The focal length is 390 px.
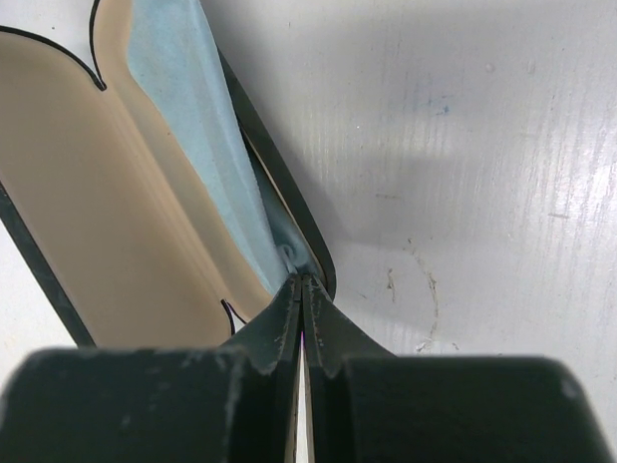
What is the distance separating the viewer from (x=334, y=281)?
16.7cm

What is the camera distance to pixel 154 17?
0.497ft

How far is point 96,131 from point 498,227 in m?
0.164

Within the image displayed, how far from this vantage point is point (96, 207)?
151mm

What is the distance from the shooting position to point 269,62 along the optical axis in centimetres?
15.9

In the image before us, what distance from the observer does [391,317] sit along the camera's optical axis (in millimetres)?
162

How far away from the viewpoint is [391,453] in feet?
0.093

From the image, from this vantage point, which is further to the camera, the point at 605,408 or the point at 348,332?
the point at 605,408

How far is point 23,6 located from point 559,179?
267mm

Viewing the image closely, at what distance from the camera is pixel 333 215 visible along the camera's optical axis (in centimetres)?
16.3

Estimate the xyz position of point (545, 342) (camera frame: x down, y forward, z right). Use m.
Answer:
(0.041, 0.141, 0.087)

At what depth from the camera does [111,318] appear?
0.139 metres

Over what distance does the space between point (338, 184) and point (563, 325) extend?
0.097 m

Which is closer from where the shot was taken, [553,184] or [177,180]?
[553,184]

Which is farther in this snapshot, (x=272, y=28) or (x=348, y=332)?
(x=272, y=28)

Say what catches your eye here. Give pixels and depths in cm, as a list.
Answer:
- light-blue cloth (196, 122): 15.6 cm

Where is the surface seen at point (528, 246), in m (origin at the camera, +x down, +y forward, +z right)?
(0.005, 0.136, 0.078)

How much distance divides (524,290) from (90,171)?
0.172 metres
